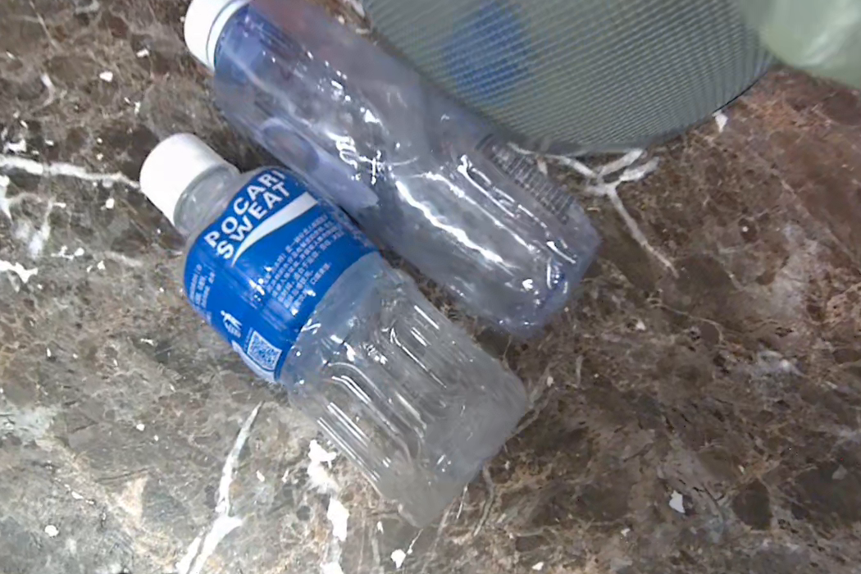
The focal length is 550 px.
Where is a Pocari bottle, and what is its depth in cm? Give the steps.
Pixel: (326, 322)
Edges: (257, 374), (375, 250)
Span in the image = √((375 - 257)² + (374 - 250)²) = 171 px
Real span ≈ 5.8 cm
Distance = focal length · real span / span in the image = 550 · 5.8 / 171 = 18.7 cm
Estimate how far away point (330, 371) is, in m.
0.178
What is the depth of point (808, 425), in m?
0.227
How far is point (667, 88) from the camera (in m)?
0.189
